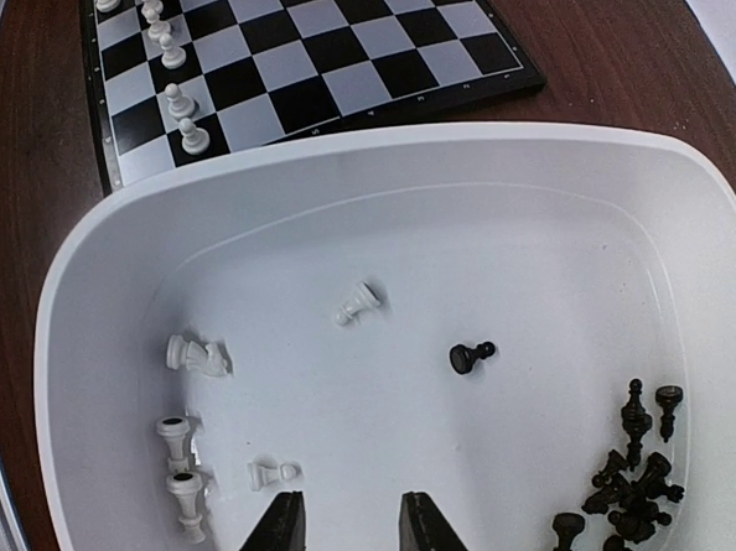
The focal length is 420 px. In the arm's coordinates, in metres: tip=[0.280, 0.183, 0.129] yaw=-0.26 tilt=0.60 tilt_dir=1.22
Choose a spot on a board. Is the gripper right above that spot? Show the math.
Board: at (280, 68)
Going straight down, the gripper lands at: (338, 436)
Offset right in the image ≈ -0.032 m
Offset up in the image ≈ 0.206 m
Image right, in the arm's axes = (cos(yaw), sin(yaw)) = (cos(-0.26), sin(-0.26)) = (0.966, -0.257)
Image up, in the arm's axes = (-sin(yaw), cos(yaw)) = (0.257, 0.966)
Move = offset right × image right + offset up × image up = -0.032 × (0.966, -0.257) + 0.206 × (0.257, 0.966) = (0.022, 0.207) m
Goal = tip + move = (0.280, 0.183) + (0.022, 0.207) = (0.302, 0.390) m
Length of the move = √(0.022² + 0.207²) = 0.208 m
Lined up (within 0.02 m)? 0.208 ≥ 0.02, so no
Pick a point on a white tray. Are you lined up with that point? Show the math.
White tray: at (575, 248)
Going straight down, the gripper lands at: (338, 436)
Offset right in the image ≈ 0.144 m
Offset up in the image ≈ 0.100 m
Image right, in the arm's axes = (cos(yaw), sin(yaw)) = (cos(-0.26), sin(-0.26)) = (0.966, -0.257)
Image up, in the arm's axes = (-sin(yaw), cos(yaw)) = (0.257, 0.966)
Move = offset right × image right + offset up × image up = 0.144 × (0.966, -0.257) + 0.100 × (0.257, 0.966) = (0.165, 0.060) m
Goal = tip + move = (0.280, 0.183) + (0.165, 0.060) = (0.445, 0.243) m
Length of the move = √(0.165² + 0.060²) = 0.176 m
Lined up (within 0.02 m)? 0.176 ≥ 0.02, so no
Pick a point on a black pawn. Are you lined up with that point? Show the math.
Black pawn: at (670, 394)
Going straight down, the gripper lands at: (338, 436)
Offset right in the image ≈ 0.206 m
Offset up in the image ≈ 0.006 m
Image right, in the arm's axes = (cos(yaw), sin(yaw)) = (cos(-0.26), sin(-0.26)) = (0.966, -0.257)
Image up, in the arm's axes = (-sin(yaw), cos(yaw)) = (0.257, 0.966)
Move = offset right × image right + offset up × image up = 0.206 × (0.966, -0.257) + 0.006 × (0.257, 0.966) = (0.201, -0.047) m
Goal = tip + move = (0.280, 0.183) + (0.201, -0.047) = (0.481, 0.136) m
Length of the move = √(0.201² + (-0.047)²) = 0.206 m
Lined up (within 0.02 m)? 0.206 ≥ 0.02, so no
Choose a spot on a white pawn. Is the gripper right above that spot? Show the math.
White pawn: at (172, 57)
Going straight down, the gripper lands at: (338, 436)
Offset right in the image ≈ -0.100 m
Offset up in the image ≈ 0.218 m
Image right, in the arm's axes = (cos(yaw), sin(yaw)) = (cos(-0.26), sin(-0.26)) = (0.966, -0.257)
Image up, in the arm's axes = (-sin(yaw), cos(yaw)) = (0.257, 0.966)
Move = offset right × image right + offset up × image up = -0.100 × (0.966, -0.257) + 0.218 × (0.257, 0.966) = (-0.041, 0.236) m
Goal = tip + move = (0.280, 0.183) + (-0.041, 0.236) = (0.239, 0.419) m
Length of the move = √((-0.041)² + 0.236²) = 0.240 m
Lined up (within 0.02 m)? 0.240 ≥ 0.02, so no
